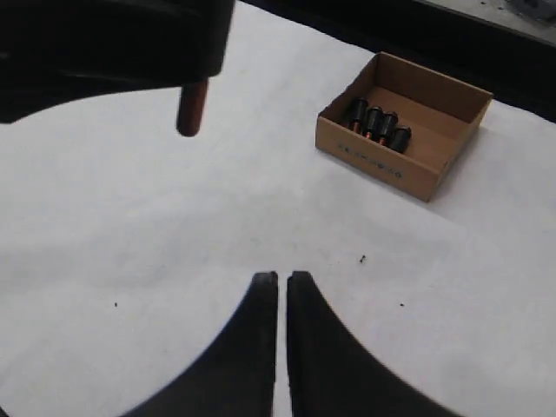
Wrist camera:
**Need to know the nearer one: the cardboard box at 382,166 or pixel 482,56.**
The cardboard box at 382,166.

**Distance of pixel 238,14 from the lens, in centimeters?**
About 67.6 centimeters.

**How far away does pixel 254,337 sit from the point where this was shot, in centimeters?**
About 8.9 centimeters.

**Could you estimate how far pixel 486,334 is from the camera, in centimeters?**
About 38.3 centimeters.

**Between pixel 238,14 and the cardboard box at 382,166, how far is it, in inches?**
About 14.8 inches.

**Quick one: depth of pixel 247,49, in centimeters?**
About 62.4 centimeters.

